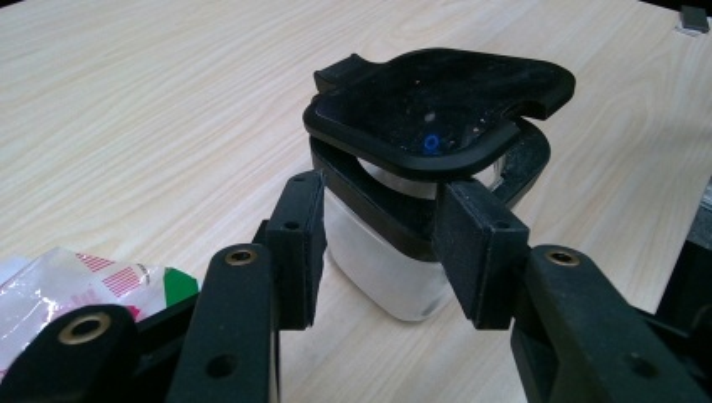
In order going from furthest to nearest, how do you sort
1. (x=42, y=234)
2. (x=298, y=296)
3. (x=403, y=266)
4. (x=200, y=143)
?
1. (x=200, y=143)
2. (x=42, y=234)
3. (x=403, y=266)
4. (x=298, y=296)

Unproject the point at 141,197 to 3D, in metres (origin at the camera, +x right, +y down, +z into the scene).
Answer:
(-0.133, -0.003, 0.225)

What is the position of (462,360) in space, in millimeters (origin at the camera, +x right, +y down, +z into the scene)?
(50, 73, 168)

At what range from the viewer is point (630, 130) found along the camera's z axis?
0.863ft

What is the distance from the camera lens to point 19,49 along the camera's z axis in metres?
0.325

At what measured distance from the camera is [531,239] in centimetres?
20.7

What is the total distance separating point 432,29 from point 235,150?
0.223 meters

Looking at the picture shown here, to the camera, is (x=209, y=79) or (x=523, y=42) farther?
(x=523, y=42)

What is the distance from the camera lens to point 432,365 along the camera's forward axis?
0.548ft

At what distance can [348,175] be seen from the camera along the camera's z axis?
0.129 meters

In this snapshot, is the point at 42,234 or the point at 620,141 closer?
the point at 42,234

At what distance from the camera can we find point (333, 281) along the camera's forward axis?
191 millimetres

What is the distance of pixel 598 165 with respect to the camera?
0.242 m

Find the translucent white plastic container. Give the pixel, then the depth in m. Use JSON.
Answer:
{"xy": [383, 269], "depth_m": 0.152}

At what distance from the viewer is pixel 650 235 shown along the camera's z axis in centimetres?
20.9

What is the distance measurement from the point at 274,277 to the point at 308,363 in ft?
0.367

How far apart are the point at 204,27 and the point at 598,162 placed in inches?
14.03

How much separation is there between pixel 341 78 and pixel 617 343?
12.8cm
